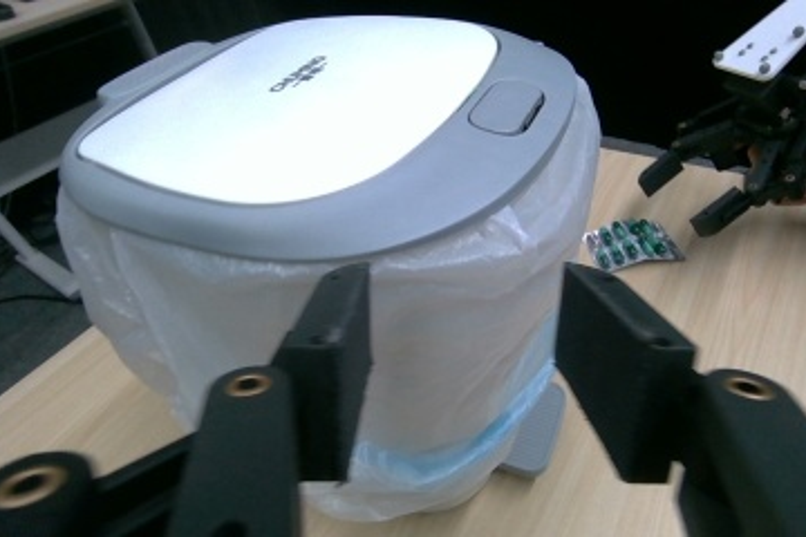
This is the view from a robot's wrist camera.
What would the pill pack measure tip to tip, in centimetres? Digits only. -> 7.7
